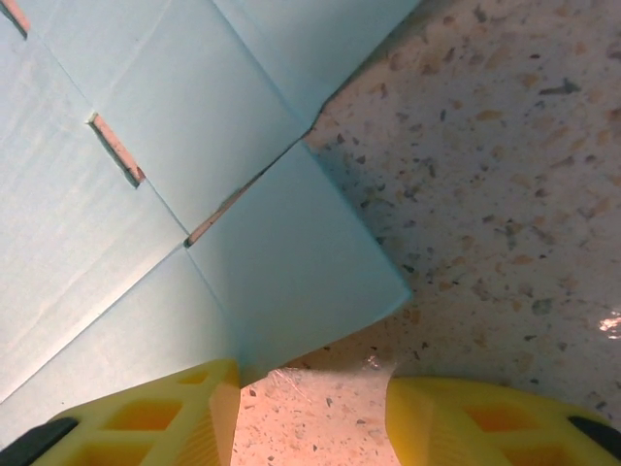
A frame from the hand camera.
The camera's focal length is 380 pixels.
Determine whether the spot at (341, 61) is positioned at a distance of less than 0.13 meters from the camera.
Yes

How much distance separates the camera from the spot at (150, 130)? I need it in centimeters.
Looks like 8.5 centimeters.

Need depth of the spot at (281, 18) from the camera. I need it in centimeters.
About 6.8 centimeters.

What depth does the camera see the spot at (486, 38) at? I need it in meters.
The spot at (486, 38) sits about 0.058 meters away.

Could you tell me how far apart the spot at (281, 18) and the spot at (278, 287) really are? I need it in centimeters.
Roughly 5.4 centimeters.

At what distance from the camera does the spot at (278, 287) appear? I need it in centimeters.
Maybe 8.6 centimeters.

